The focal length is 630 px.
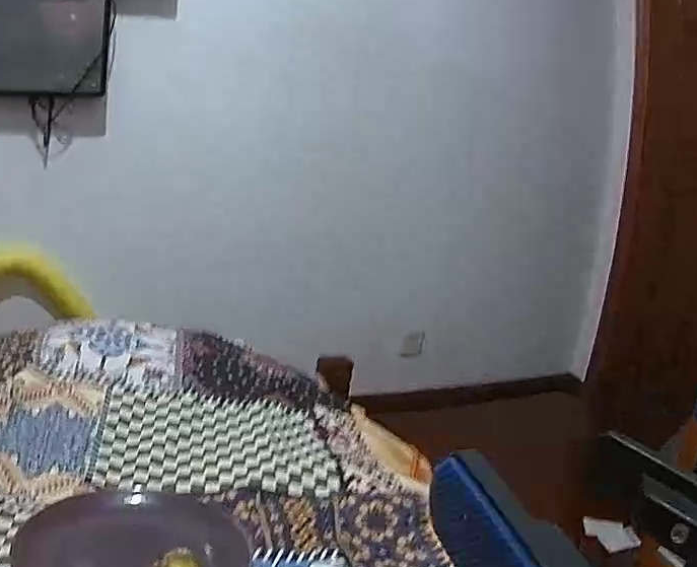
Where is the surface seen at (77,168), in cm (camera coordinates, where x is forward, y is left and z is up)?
(147.4, 68.6, 30.0)

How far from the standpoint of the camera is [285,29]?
162.0cm

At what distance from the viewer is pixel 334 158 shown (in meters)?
1.78

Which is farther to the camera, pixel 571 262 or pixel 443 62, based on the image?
pixel 571 262

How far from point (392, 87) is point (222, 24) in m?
0.54

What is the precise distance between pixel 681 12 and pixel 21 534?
95.23 inches

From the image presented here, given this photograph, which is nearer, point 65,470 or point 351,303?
point 65,470

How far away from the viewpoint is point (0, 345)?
792 mm

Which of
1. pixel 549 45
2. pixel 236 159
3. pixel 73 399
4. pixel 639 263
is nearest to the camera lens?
pixel 73 399

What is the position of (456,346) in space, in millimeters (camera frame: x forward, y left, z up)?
(2199, -389, -219)

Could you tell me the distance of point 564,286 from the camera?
2.37 meters

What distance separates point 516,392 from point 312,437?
1816 mm

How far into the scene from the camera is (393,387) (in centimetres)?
212.5

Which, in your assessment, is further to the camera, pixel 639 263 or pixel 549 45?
pixel 639 263

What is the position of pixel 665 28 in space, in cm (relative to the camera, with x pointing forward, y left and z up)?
(198.0, -124.4, 90.1)

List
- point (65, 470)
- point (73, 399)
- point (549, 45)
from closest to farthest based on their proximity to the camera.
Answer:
point (65, 470) → point (73, 399) → point (549, 45)

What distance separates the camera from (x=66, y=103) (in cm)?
141.5

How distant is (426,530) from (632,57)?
2185mm

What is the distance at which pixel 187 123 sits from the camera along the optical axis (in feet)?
5.15

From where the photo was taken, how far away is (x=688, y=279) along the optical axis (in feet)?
6.56

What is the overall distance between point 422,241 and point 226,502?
59.42 inches

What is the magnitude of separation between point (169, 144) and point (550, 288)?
4.984ft

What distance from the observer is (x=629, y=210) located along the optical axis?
224.3 centimetres
